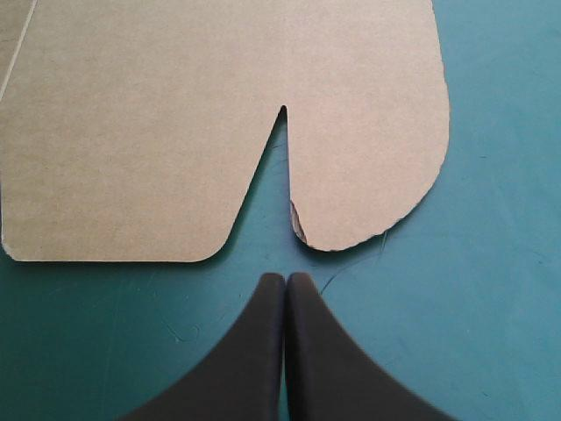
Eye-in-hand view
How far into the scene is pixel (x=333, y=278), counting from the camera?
around 21.7 cm

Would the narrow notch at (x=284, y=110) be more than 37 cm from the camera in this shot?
no

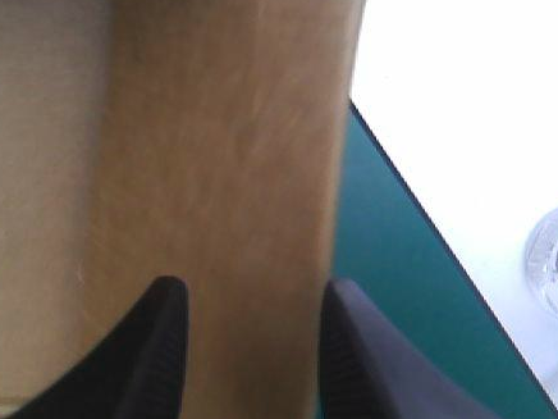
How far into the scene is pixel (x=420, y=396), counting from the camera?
around 8.3 cm

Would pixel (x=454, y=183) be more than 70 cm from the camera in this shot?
no

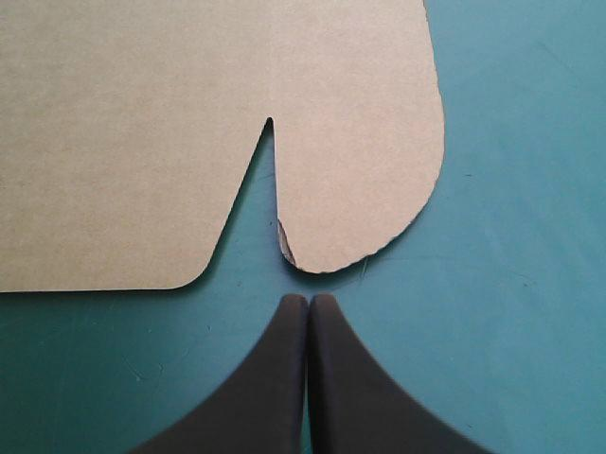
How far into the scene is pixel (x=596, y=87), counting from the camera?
around 26.5 cm

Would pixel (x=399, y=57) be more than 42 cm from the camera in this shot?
no

